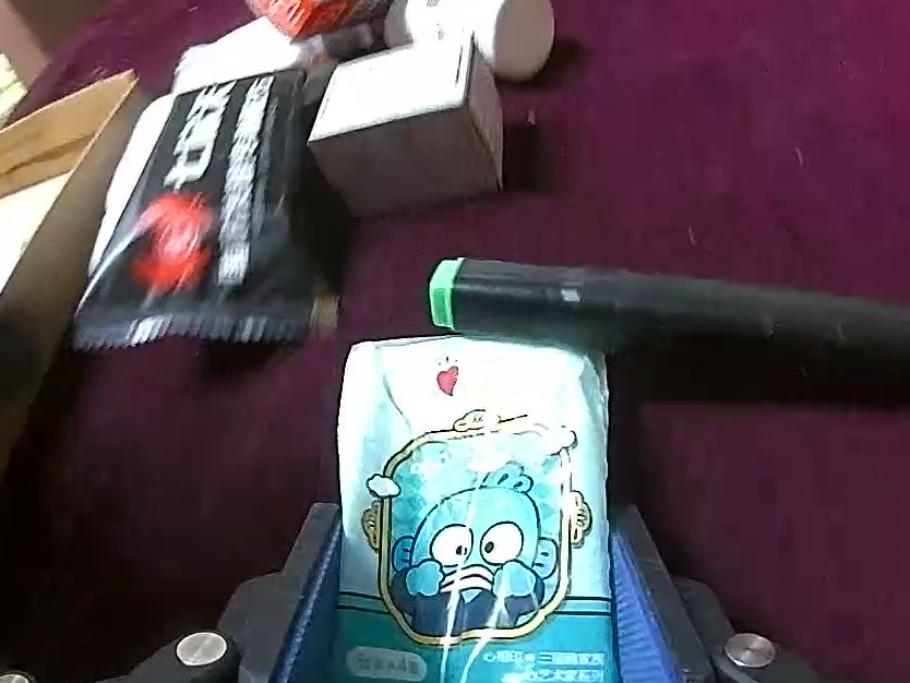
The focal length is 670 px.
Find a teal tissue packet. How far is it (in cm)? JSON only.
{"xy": [476, 594], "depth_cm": 10.6}
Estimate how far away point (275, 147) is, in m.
0.182
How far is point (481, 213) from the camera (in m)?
0.186
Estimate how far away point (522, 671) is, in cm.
9.9
